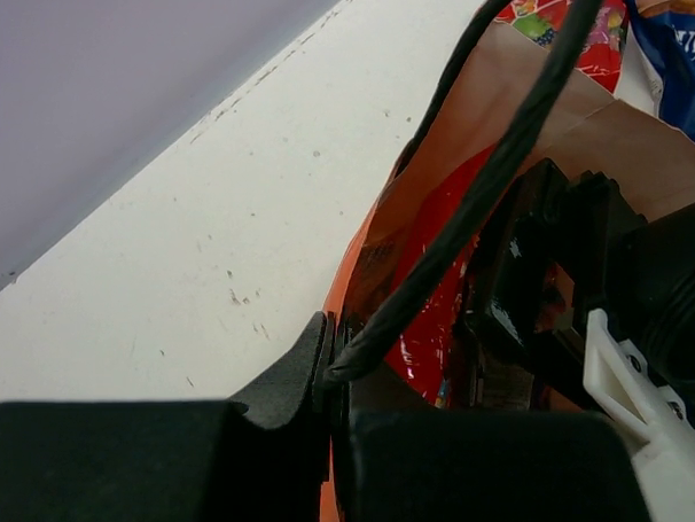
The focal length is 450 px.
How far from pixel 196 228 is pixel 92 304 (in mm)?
150

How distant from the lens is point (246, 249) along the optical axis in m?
0.487

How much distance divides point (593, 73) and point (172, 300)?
46.3 centimetres

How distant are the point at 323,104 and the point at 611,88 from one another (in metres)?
0.299

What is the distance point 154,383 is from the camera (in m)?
0.460

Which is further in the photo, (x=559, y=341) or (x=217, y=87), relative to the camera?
(x=217, y=87)

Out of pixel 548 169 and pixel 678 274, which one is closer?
pixel 678 274

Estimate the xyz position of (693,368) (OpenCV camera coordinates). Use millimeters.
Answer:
(100, 31, 125)

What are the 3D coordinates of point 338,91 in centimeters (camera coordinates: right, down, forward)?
(-1.0, -20.1, 53.2)

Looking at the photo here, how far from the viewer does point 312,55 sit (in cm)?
56.3

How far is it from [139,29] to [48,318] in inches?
13.62

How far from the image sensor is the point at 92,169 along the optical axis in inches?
22.55

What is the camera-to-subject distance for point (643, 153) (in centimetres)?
20.2

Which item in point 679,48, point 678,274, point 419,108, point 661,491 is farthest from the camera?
point 419,108

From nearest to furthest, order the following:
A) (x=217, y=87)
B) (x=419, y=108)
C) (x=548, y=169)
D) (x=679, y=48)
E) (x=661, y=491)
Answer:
(x=661, y=491), (x=548, y=169), (x=679, y=48), (x=419, y=108), (x=217, y=87)

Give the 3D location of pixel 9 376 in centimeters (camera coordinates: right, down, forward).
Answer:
(-38.6, 13.2, 51.2)

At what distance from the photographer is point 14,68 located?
1.487 feet

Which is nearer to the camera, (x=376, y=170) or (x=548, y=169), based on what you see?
(x=548, y=169)

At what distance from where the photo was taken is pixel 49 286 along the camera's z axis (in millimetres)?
545

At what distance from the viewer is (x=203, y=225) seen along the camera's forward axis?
0.515m

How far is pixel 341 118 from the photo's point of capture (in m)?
0.516

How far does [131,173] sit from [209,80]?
15.7 centimetres

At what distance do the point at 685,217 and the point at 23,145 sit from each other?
1.989 ft
